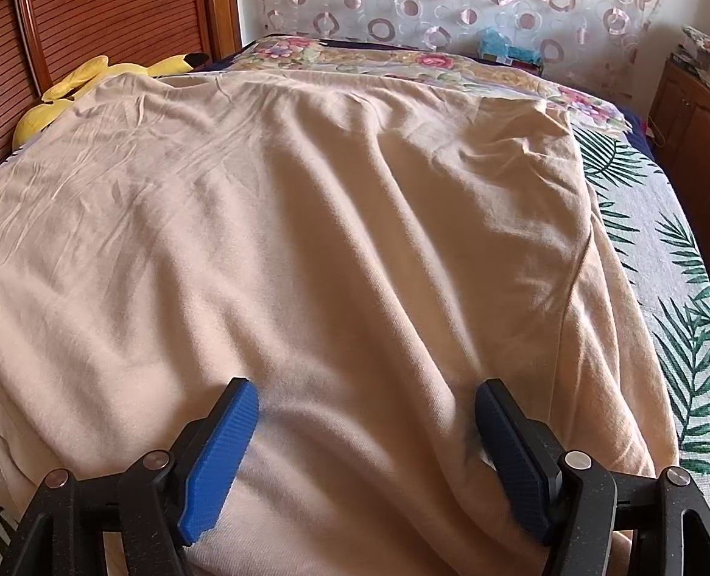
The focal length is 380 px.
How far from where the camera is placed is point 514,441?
7.9 cm

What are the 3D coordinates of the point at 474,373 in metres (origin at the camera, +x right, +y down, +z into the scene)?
(0.038, 0.028, 0.115)

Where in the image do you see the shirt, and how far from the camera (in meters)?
(309, 239), 0.159 meters

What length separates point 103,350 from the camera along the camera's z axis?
0.387ft

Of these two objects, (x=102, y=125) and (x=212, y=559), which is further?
(x=102, y=125)

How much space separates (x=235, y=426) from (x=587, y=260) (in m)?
0.135

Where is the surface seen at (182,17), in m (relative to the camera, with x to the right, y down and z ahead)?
(-0.581, -0.897, 0.910)

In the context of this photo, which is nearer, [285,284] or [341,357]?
[341,357]

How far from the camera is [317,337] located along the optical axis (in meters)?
0.127

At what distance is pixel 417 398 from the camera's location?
0.108 metres

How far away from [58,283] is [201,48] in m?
1.322

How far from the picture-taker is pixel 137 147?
0.761 ft

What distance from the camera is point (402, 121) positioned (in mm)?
224

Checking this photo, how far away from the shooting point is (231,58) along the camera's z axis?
1137 millimetres

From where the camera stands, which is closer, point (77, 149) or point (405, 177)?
point (405, 177)

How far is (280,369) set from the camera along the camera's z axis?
0.119m
